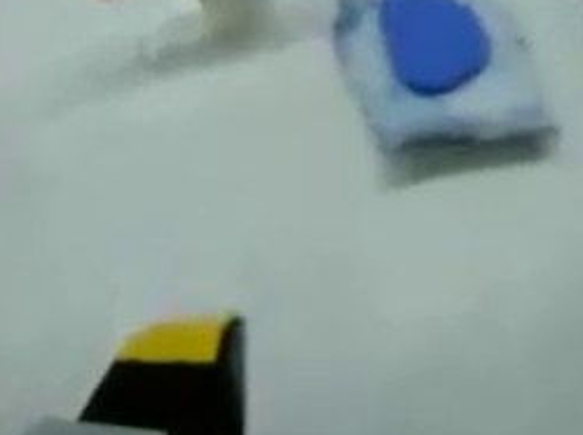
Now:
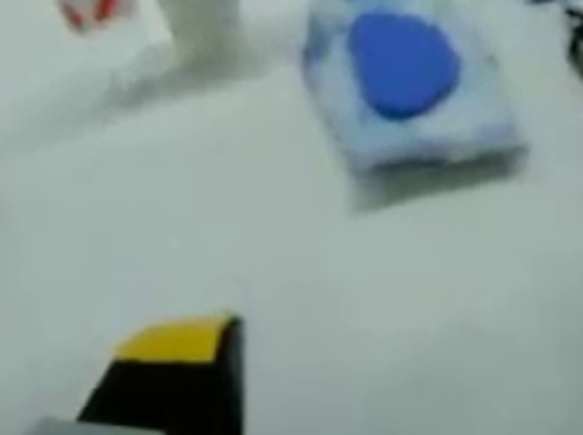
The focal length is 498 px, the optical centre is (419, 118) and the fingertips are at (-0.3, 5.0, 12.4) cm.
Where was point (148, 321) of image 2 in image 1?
[156, 313]
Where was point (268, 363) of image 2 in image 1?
[277, 351]
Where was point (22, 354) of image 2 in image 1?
[38, 322]
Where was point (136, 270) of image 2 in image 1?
[158, 239]
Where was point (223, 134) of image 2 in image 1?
[251, 105]
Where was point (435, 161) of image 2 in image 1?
[465, 139]
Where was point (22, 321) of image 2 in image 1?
[39, 288]
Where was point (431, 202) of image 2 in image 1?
[460, 180]
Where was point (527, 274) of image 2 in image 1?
[551, 259]
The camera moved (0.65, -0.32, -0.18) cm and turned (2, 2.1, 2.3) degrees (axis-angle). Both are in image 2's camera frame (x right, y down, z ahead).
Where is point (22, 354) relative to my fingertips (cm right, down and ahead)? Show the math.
Match in image 1: (38, 322)
Lens distortion: too large to triangulate
Estimated depth ≈ 17.7 cm
Right of the camera ≈ -21.1 cm
Down from the camera ≈ 12.5 cm
Offset = (right, down, depth) - fingertips = (-21.1, 12.5, 17.7) - (-0.3, 5.0, 12.4) = (-20.8, 7.5, 5.3) cm
If I closed now, would that point be between the fingertips? no
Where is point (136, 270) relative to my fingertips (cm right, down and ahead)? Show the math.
Match in image 1: (158, 239)
Lens distortion: too large to triangulate
Estimated depth ≈ 22.7 cm
Right of the camera ≈ -15.2 cm
Down from the camera ≈ 8.2 cm
Offset = (right, down, depth) - fingertips = (-15.2, 8.2, 22.7) - (-0.3, 5.0, 12.4) = (-14.9, 3.2, 10.3) cm
If I closed now, would that point be between the fingertips? no
